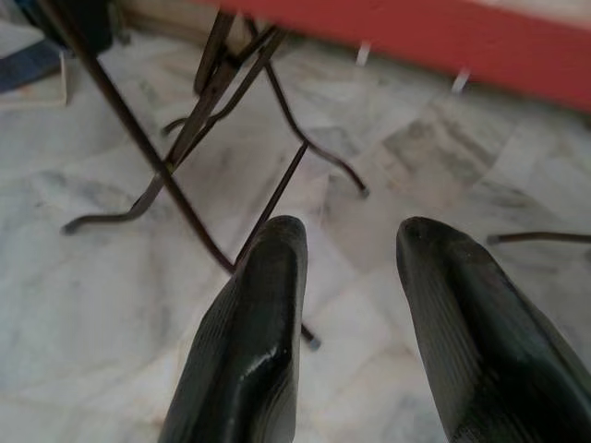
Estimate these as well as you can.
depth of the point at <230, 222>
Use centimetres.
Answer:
around 90.3 cm
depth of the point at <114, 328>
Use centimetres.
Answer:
around 75.2 cm
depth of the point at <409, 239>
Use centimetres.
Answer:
around 8.9 cm
